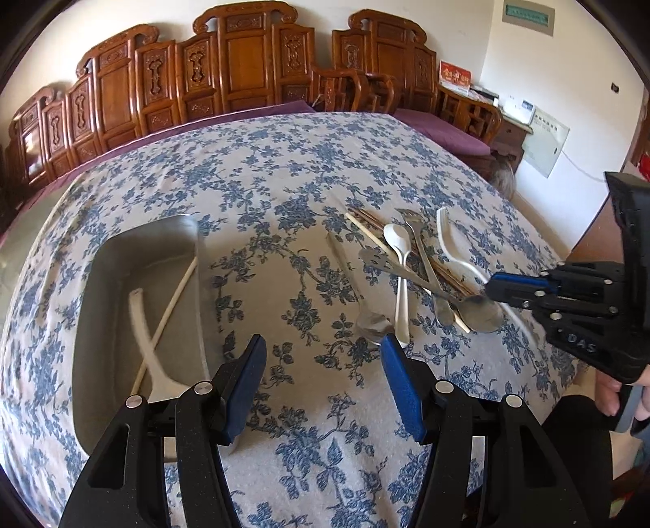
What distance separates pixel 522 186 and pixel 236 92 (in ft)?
6.279

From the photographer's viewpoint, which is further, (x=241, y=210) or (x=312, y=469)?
(x=241, y=210)

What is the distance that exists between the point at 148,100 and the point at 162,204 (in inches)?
42.80

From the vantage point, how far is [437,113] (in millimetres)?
1228

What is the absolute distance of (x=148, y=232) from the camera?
0.204 m

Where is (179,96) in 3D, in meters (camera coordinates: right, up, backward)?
(-0.708, 0.877, -0.825)

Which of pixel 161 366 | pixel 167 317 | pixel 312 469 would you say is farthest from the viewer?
pixel 167 317

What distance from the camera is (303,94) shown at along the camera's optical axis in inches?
40.87

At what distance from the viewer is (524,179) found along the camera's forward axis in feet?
4.136

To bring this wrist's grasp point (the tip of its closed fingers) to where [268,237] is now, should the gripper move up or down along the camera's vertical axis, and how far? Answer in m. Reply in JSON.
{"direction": "up", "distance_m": 0.078}

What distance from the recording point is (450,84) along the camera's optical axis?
3.759 feet

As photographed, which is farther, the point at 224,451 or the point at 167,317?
the point at 167,317

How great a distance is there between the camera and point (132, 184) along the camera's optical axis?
346mm

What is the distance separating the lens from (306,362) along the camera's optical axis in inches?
7.38

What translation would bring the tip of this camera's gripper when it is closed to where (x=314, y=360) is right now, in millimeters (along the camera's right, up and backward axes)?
(-8, -31, -58)

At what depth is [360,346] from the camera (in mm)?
199

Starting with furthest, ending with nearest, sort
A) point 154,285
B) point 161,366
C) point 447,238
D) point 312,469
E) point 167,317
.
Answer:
point 447,238 → point 154,285 → point 167,317 → point 161,366 → point 312,469

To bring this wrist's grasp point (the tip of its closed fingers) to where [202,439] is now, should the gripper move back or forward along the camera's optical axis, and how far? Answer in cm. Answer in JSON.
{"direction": "back", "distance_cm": 7.9}

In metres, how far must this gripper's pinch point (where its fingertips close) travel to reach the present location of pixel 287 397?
0.072

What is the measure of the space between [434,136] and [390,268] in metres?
0.903

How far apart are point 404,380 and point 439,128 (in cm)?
125.7

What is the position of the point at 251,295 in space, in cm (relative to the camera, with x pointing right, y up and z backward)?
(-6.7, -1.7, -22.2)

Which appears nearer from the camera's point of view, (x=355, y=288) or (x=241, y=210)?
(x=355, y=288)

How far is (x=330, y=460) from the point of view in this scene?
0.141m

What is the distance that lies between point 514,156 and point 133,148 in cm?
221.4

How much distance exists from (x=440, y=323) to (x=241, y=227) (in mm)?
238

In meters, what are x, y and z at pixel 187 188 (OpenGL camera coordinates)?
(-0.210, 0.134, -0.325)
